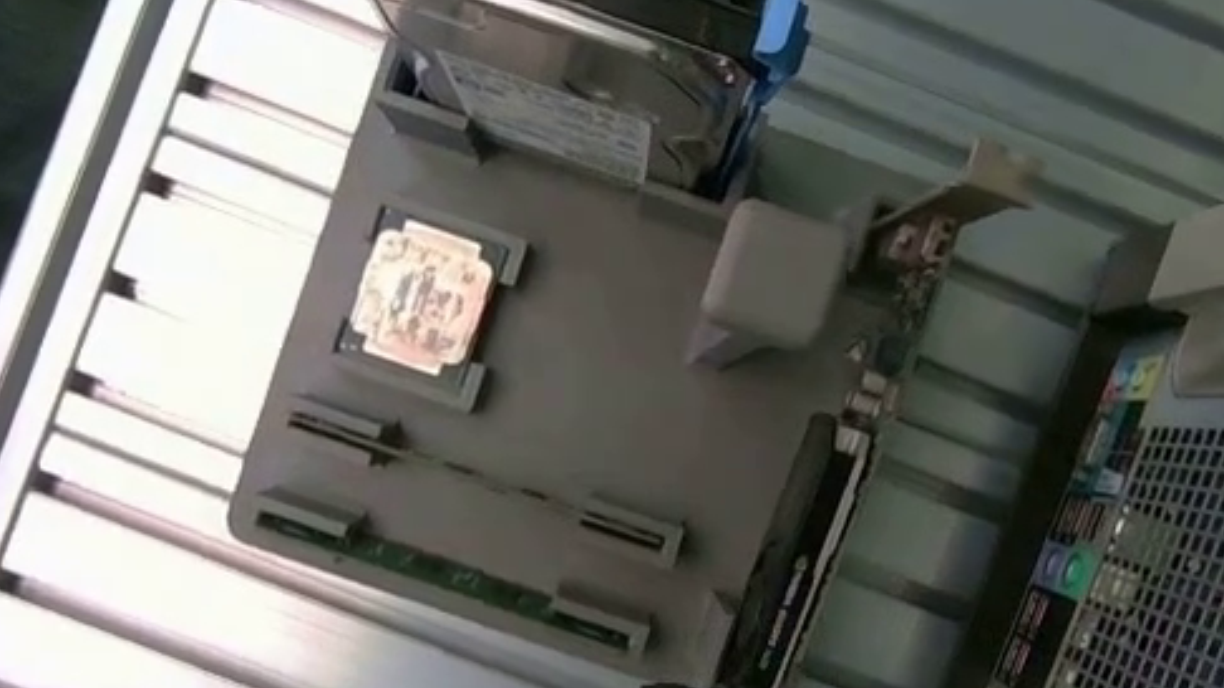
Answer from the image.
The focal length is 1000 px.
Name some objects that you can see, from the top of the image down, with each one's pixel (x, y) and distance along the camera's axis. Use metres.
- gray plastic block: [776, 273]; 0.227 m
- computer processor: [421, 303]; 0.347 m

